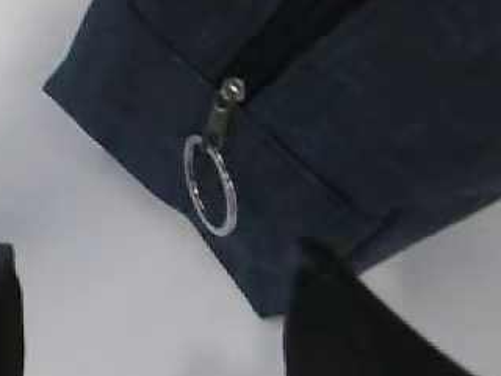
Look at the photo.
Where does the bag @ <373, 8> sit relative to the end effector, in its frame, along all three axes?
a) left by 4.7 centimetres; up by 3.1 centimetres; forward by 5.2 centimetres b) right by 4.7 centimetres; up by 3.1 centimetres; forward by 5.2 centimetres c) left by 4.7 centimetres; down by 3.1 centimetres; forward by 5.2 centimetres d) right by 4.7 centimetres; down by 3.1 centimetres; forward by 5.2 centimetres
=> b
